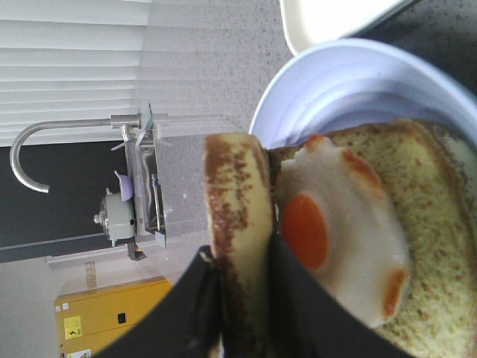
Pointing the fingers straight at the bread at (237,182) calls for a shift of 0cm to the left and 3cm up.
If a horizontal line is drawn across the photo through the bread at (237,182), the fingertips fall below it.
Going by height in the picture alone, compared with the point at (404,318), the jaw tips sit higher.
